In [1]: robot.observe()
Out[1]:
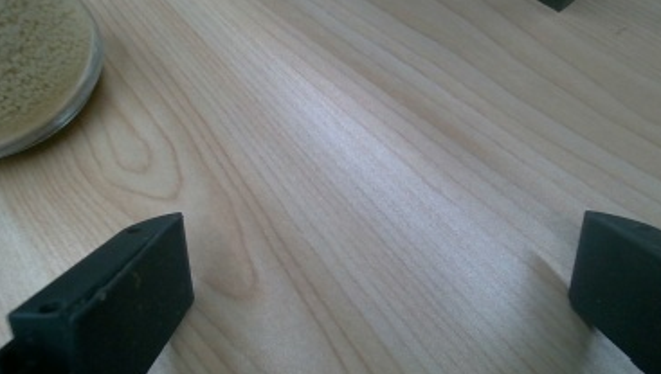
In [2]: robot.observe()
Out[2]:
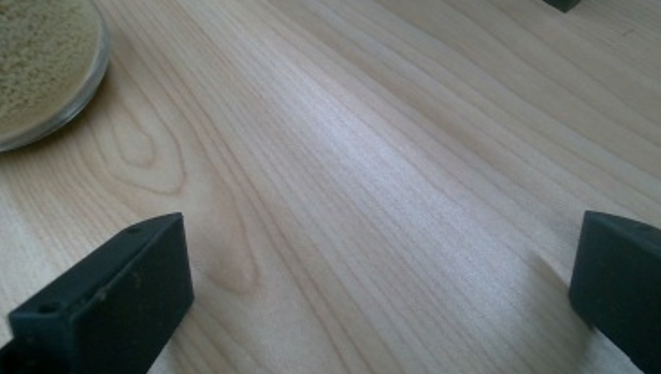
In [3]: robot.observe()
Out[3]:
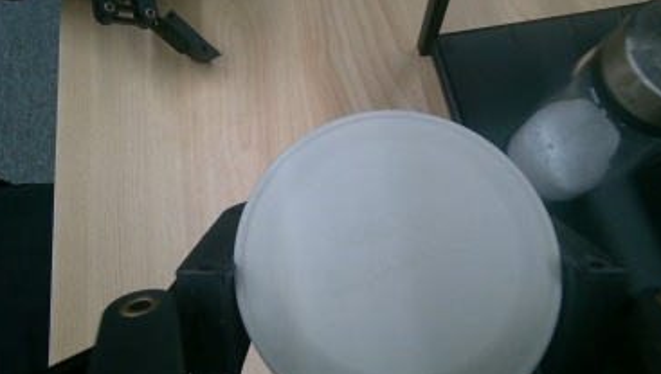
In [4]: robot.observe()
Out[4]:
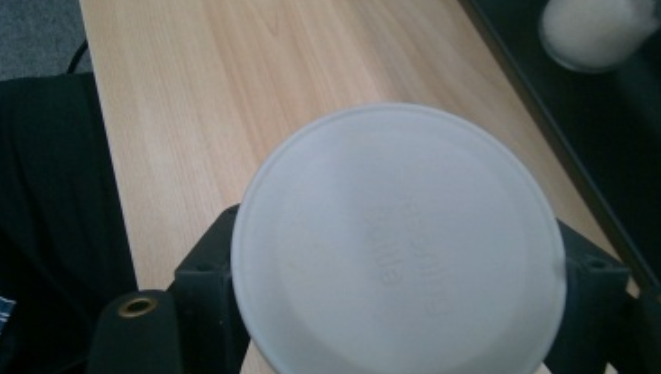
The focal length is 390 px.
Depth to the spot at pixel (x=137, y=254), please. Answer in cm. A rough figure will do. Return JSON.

{"estimate_cm": 24}

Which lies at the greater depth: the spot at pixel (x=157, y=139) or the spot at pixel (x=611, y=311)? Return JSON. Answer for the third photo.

{"estimate": "spot at pixel (x=157, y=139)"}

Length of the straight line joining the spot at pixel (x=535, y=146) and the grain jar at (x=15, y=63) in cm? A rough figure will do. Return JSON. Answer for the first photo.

{"estimate_cm": 16}

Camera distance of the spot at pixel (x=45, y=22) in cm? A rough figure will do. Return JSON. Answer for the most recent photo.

{"estimate_cm": 111}

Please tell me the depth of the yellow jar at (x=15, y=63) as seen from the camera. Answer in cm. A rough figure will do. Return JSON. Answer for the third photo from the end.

{"estimate_cm": 12}

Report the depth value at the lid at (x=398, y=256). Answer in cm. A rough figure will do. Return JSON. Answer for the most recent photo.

{"estimate_cm": 7}

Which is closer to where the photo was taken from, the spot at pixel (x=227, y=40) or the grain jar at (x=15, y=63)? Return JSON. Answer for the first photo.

{"estimate": "grain jar at (x=15, y=63)"}

